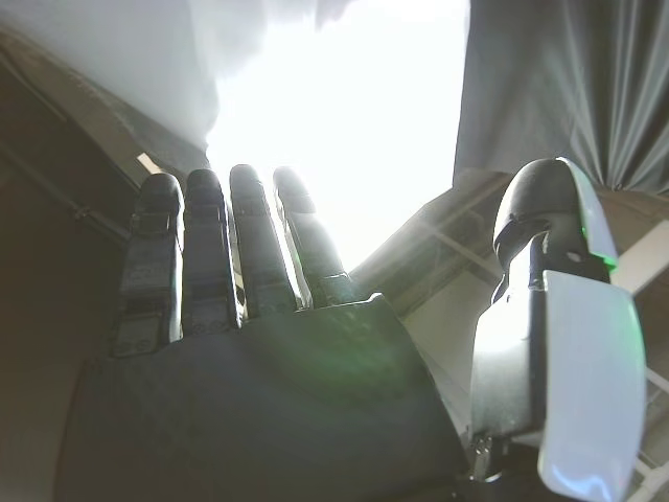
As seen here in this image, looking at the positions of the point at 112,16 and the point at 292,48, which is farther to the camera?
the point at 292,48

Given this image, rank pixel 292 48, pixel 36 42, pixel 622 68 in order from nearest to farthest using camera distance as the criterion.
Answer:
pixel 36 42, pixel 292 48, pixel 622 68

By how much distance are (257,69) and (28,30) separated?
266 millimetres

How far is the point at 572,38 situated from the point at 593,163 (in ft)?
1.131

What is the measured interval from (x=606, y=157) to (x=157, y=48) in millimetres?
1104

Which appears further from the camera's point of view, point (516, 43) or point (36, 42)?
point (516, 43)

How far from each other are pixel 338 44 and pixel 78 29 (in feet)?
1.200

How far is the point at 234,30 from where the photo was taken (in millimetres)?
431

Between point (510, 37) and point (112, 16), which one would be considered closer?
point (112, 16)

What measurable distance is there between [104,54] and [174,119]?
10.7 centimetres

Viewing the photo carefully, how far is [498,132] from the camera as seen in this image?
3.382 ft

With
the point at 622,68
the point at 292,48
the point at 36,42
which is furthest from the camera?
the point at 622,68

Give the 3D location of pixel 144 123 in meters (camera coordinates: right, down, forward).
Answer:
(-0.258, -0.196, 0.438)

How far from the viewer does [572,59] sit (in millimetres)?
828

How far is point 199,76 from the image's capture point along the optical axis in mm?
439

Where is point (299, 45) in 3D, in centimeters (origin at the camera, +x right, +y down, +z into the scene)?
(-5.6, -34.3, 50.0)

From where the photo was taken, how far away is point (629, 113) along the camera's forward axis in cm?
80.2

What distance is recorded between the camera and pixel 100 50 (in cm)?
35.8

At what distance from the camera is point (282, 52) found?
0.491m

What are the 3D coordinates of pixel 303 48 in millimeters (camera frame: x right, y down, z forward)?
(-51, -342, 506)

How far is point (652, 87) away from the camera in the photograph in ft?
2.429

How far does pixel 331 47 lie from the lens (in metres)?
0.537

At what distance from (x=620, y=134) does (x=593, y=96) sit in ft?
0.405
